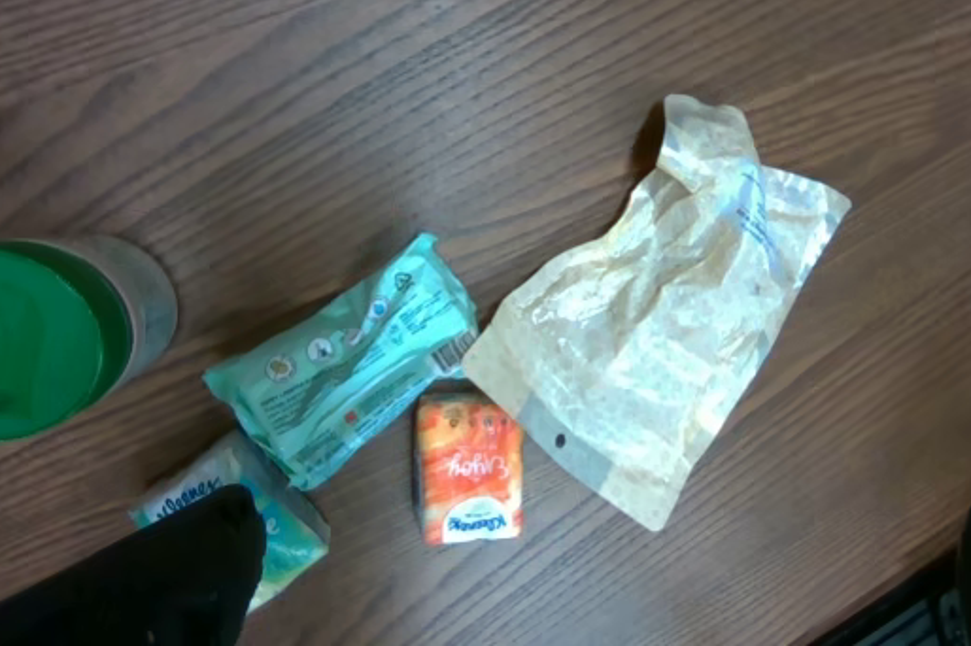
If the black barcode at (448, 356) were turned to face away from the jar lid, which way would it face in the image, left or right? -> right
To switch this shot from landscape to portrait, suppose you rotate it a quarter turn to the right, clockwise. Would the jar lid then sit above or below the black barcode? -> above
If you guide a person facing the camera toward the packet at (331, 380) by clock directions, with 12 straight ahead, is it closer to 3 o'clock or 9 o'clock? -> 3 o'clock
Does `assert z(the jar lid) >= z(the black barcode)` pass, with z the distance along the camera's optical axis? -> no
